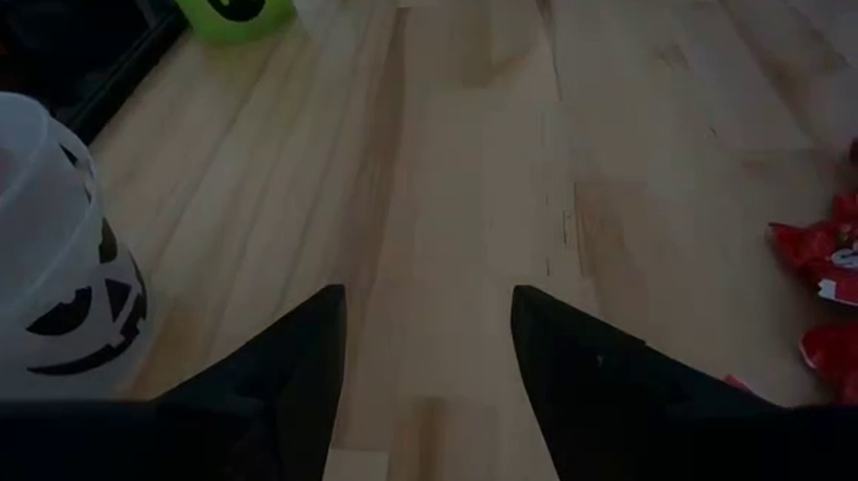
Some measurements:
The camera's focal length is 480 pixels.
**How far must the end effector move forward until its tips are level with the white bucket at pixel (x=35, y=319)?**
6.9 cm

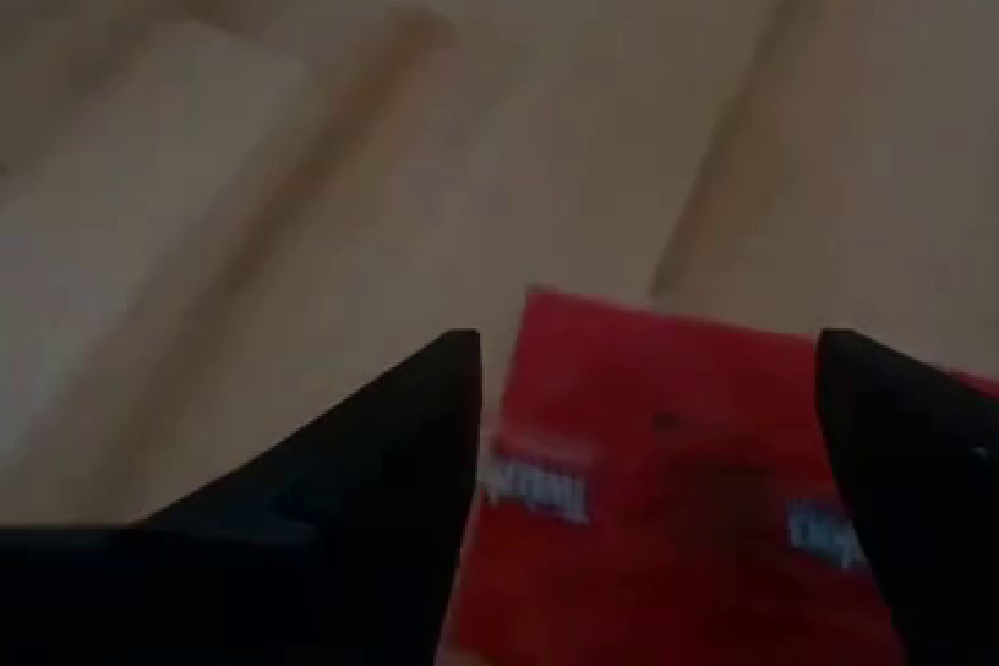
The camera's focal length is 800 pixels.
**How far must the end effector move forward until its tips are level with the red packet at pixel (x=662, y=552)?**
1.0 cm

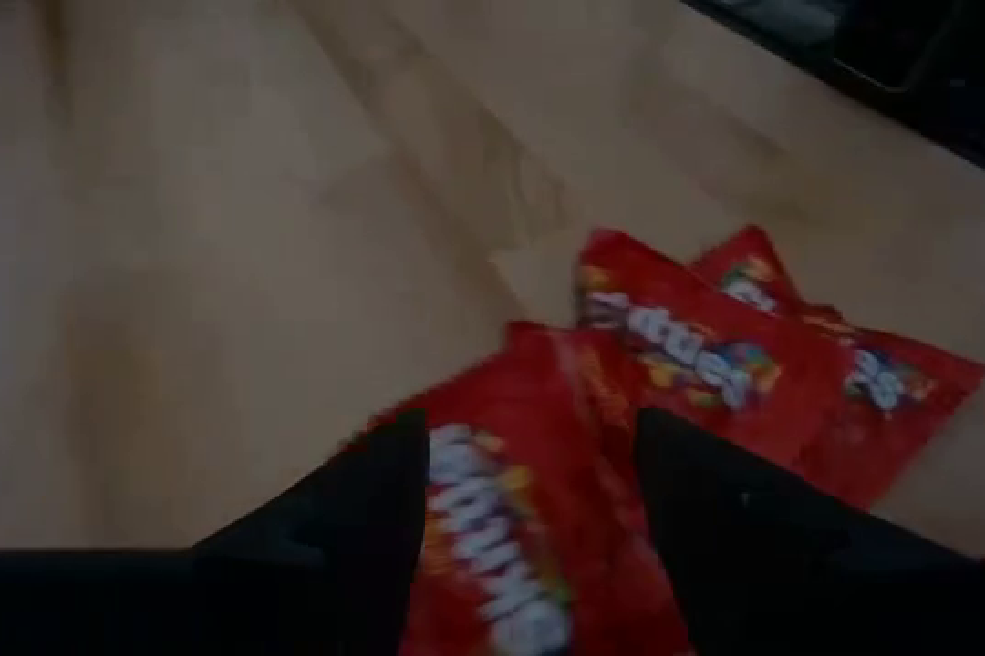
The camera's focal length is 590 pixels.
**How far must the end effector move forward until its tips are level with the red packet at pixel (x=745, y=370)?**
5.0 cm

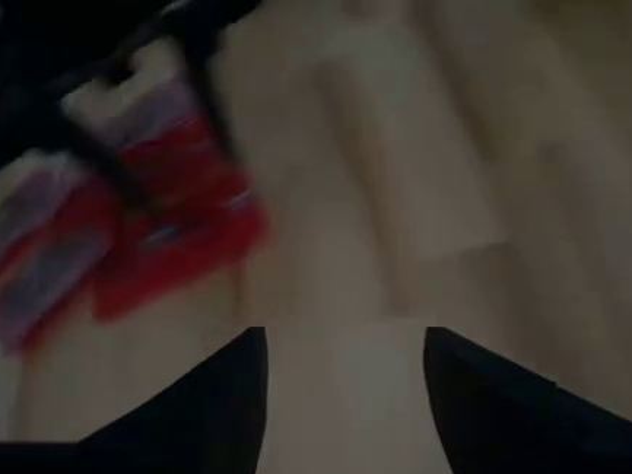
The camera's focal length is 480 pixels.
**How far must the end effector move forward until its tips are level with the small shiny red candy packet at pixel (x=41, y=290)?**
17.5 cm

